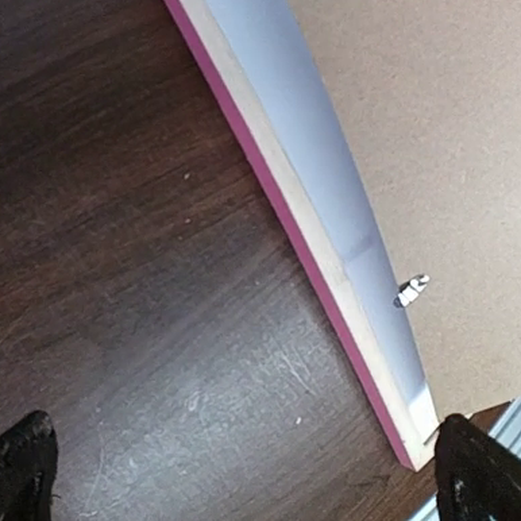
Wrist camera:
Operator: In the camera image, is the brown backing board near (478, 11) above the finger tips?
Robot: Yes.
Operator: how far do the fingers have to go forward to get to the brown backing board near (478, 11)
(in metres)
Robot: 0.148 metres.
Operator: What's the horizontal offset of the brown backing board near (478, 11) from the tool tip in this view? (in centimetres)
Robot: From here, 11.3 centimetres to the right.
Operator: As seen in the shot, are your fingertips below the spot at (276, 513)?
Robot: No.
